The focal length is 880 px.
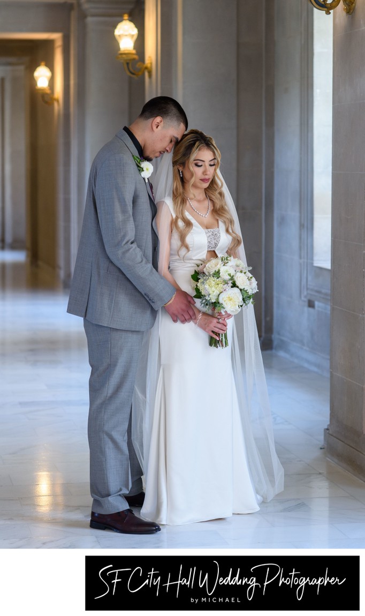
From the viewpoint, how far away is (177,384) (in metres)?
4.27

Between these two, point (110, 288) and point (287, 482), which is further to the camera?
point (287, 482)

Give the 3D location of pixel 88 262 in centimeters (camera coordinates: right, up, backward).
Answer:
(-44, 21, -412)

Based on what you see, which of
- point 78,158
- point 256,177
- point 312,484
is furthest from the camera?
point 78,158

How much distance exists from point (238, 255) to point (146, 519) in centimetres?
140

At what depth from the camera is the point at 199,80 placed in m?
8.75

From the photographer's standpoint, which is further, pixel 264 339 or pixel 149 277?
pixel 264 339

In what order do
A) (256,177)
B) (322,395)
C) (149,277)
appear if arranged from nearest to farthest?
1. (149,277)
2. (322,395)
3. (256,177)

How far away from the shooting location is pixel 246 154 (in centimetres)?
908

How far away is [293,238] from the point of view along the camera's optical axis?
882 centimetres

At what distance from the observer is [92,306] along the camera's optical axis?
409 centimetres

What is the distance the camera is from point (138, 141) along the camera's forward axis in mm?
4152

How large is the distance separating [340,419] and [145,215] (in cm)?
208

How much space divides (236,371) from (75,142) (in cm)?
1058

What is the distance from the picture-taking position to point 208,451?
434 cm

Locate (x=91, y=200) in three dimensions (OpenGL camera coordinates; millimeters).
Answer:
(-424, 501, -4113)

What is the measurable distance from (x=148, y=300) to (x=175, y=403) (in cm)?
54

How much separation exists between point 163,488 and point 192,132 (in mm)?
1738

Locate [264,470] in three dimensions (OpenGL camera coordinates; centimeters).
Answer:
(44, -87, -473)

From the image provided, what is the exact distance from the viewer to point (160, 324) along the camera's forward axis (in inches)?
171

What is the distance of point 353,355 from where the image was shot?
5.18 m

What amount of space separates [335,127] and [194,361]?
1920mm
